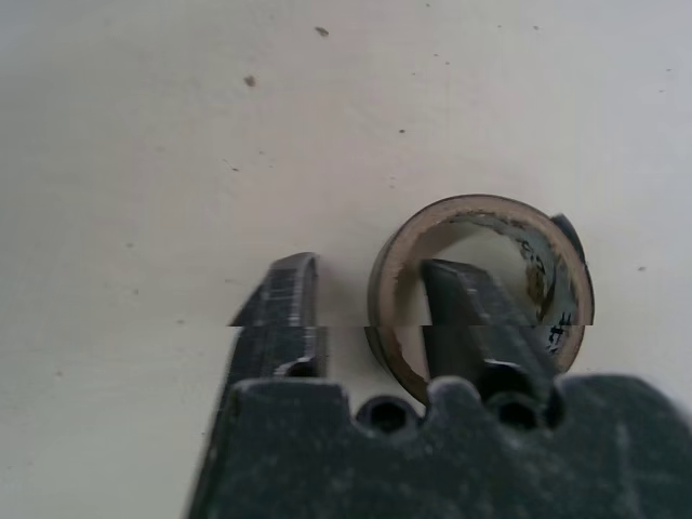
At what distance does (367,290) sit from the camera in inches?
4.33

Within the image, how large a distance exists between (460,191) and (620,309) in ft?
0.18

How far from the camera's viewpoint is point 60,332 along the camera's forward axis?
0.10m

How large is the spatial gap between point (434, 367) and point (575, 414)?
42mm

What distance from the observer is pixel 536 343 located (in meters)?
0.07

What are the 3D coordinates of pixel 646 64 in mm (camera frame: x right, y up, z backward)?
(88, 56, -124)

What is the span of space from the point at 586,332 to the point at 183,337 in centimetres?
10.4

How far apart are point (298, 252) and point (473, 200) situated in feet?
0.15

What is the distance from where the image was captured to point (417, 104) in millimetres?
117

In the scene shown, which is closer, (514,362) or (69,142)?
(514,362)

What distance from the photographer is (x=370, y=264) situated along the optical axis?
111 millimetres

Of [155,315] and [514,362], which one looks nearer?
[514,362]

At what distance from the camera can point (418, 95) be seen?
4.61 inches

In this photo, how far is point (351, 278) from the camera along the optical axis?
4.35 inches

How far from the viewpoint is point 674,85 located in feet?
0.41

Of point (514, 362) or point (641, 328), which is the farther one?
point (641, 328)

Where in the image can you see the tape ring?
[483,205]

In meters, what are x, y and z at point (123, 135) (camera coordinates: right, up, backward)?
(-0.057, 0.031, -0.110)
